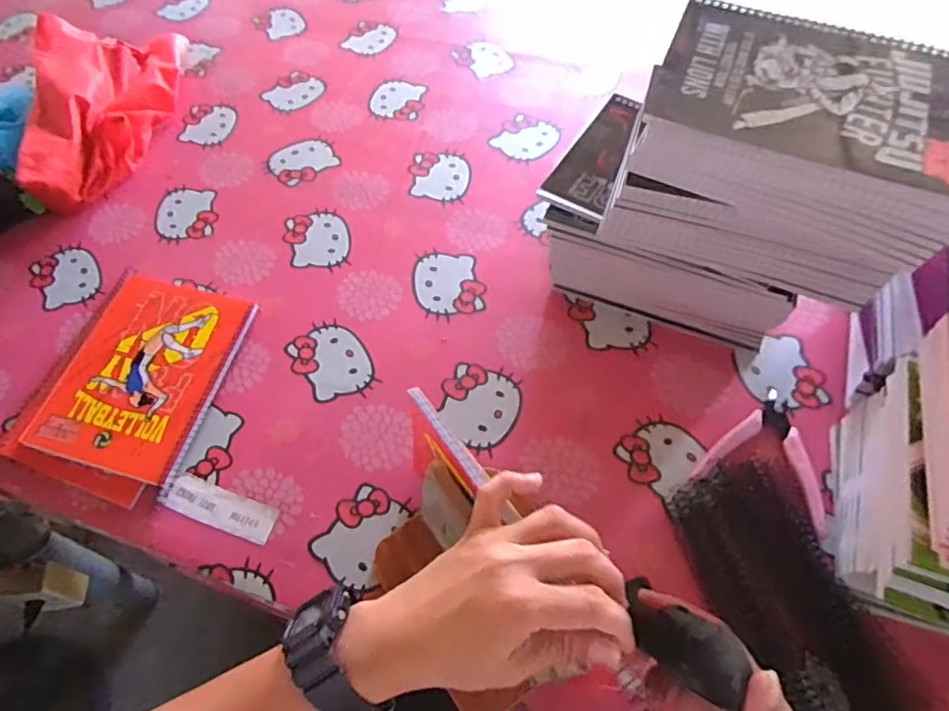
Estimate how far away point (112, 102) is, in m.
0.705
